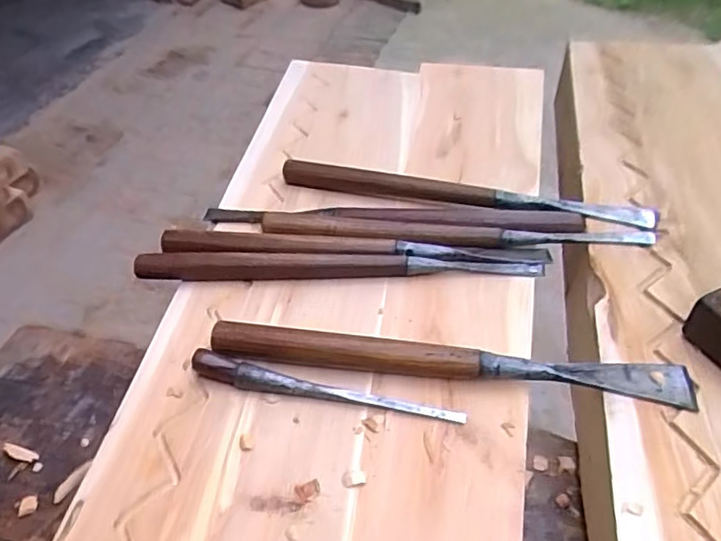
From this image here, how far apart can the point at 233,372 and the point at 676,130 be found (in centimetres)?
39.8

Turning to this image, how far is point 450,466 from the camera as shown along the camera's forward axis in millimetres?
281

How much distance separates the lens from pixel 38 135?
171.3cm

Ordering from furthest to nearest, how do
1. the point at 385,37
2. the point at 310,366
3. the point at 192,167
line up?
the point at 385,37, the point at 192,167, the point at 310,366

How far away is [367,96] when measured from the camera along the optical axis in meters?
0.533

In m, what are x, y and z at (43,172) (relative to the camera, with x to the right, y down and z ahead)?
(-0.857, -0.264, 1.560)

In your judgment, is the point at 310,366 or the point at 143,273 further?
the point at 143,273

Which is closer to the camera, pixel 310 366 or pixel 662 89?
pixel 310 366

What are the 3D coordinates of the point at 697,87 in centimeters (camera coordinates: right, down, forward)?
(30.3, -16.4, 51.9)

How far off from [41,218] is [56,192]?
0.188m

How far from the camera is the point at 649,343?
0.318 meters

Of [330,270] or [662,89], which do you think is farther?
[662,89]

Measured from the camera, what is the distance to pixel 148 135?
1.650 m

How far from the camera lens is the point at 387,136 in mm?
515

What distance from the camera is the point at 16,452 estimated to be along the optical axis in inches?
14.14

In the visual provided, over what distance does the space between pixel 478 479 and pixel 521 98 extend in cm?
37.7

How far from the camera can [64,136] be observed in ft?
5.541

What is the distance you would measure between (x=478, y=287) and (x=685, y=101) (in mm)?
297

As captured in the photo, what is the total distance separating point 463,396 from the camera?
0.308 metres

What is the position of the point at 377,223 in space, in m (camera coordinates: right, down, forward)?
(0.012, -0.032, 0.389)

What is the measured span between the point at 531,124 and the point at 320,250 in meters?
0.255

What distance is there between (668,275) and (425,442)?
0.615ft

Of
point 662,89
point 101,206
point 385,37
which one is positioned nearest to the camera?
point 662,89
